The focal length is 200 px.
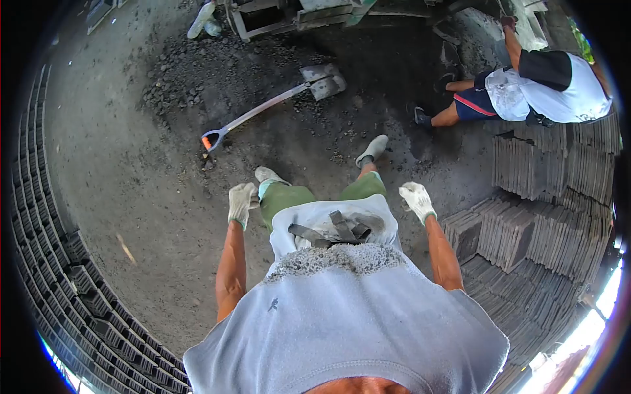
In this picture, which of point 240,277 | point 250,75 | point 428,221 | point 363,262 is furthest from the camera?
point 250,75

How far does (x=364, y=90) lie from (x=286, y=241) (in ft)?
3.625

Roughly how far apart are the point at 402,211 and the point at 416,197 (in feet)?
2.994

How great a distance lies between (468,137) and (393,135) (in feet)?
2.358

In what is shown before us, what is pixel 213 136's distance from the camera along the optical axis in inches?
40.46

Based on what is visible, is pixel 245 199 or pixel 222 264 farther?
pixel 245 199

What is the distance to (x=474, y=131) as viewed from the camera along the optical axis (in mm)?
1213

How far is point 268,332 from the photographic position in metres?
0.183

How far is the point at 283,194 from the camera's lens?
2.101 feet

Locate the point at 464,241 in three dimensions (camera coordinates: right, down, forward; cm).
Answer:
(114.7, 32.8, 127.8)

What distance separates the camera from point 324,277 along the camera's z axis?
0.255 meters

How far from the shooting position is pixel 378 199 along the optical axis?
48.9 cm

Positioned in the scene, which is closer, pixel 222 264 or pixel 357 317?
pixel 357 317

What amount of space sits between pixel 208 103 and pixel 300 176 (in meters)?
0.735

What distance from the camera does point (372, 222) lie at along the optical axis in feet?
1.287

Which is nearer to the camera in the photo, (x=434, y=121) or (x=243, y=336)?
(x=243, y=336)

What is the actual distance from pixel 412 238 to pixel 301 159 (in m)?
0.993

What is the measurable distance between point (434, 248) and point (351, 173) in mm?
889

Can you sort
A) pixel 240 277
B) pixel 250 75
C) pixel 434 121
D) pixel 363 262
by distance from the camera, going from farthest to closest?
pixel 434 121 → pixel 250 75 → pixel 240 277 → pixel 363 262

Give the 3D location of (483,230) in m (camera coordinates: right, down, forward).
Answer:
(1.357, 0.253, 1.248)

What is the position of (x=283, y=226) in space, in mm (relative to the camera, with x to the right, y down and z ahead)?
(-88, 63, 479)

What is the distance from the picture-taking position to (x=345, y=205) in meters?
0.460

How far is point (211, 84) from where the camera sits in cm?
93.7
